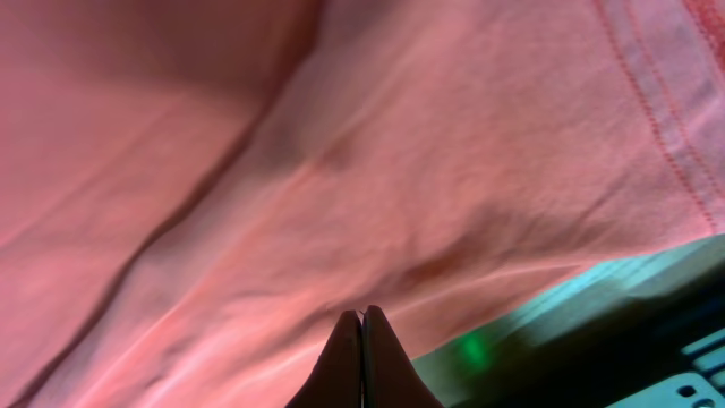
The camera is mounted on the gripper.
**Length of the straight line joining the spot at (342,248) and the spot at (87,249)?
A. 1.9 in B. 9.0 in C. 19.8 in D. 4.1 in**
D

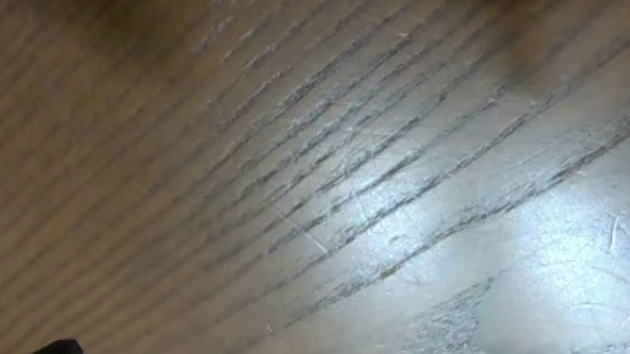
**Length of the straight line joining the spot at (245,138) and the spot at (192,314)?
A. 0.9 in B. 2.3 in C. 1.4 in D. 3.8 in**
B

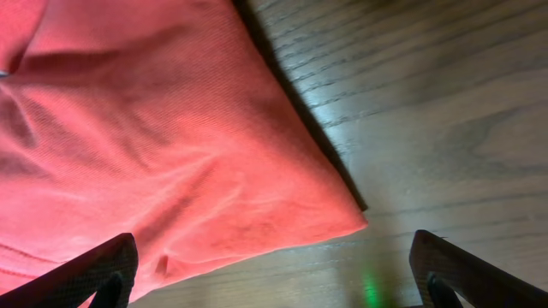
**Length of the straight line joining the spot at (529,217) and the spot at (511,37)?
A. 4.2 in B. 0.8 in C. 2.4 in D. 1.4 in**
A

